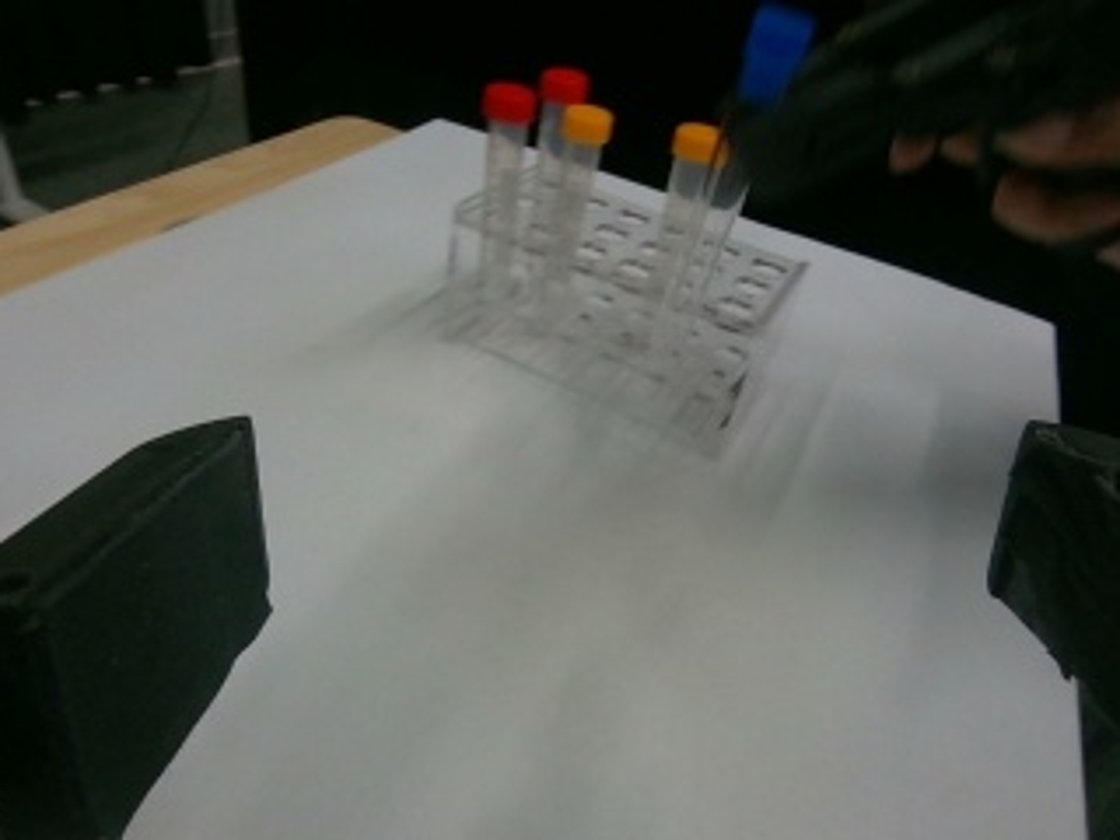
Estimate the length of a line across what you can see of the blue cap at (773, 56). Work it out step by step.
Real size ≈ 1.5 cm
Edge pixels: (748, 48), (801, 66)
Apparent size = sqrt((801 - 748)^2 + (66 - 48)^2) = 56 px
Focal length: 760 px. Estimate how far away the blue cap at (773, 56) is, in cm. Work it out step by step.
Depth = focal length * real size / apparent size = 760 * 1.5 / 56 = 20.4 cm
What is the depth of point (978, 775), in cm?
24.7
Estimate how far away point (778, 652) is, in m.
0.274
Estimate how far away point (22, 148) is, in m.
1.814
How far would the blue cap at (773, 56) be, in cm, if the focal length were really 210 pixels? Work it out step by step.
Depth = focal length * real size / apparent size = 210 * 1.5 / 56 = 5.6 cm
